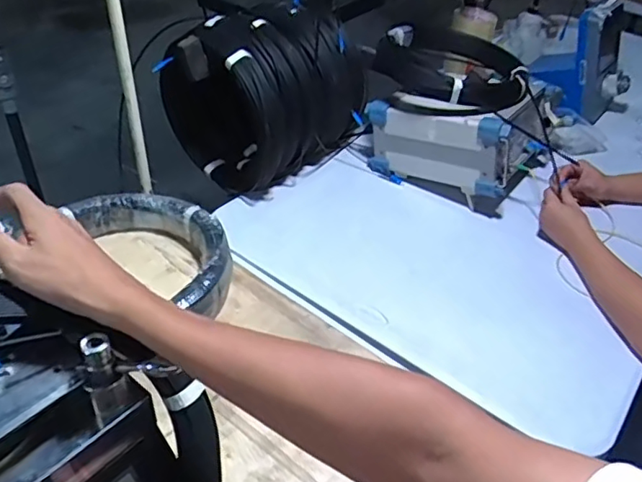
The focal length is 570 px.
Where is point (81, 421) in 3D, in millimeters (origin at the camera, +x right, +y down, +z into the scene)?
(-184, 139, 448)

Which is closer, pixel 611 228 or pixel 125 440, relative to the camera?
pixel 125 440

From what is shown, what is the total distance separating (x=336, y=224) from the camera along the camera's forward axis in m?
1.082

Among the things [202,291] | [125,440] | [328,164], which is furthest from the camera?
[328,164]

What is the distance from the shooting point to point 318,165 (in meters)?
1.224

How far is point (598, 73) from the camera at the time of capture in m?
1.349

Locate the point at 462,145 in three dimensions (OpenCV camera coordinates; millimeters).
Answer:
(266, -178, 1050)

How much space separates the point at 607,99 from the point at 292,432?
1.392m

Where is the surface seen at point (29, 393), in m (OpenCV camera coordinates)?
(-0.208, 0.108, 0.414)

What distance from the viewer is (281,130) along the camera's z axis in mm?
1001

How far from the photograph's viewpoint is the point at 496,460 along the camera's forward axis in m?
0.314

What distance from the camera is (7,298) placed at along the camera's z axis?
41.9cm

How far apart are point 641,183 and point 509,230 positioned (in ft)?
0.970

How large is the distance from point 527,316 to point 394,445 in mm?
671

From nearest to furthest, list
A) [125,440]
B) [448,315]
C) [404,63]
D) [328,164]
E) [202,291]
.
[125,440] → [202,291] → [448,315] → [404,63] → [328,164]

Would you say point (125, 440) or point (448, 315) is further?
point (448, 315)

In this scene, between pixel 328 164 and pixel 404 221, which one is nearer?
pixel 404 221

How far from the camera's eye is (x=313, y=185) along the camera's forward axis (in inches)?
45.48

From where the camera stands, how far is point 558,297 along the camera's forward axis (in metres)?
0.970

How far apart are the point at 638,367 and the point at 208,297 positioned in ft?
2.106

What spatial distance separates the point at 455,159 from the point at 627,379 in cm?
48.1

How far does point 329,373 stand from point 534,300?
0.712 meters

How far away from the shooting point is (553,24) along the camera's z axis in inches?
66.27
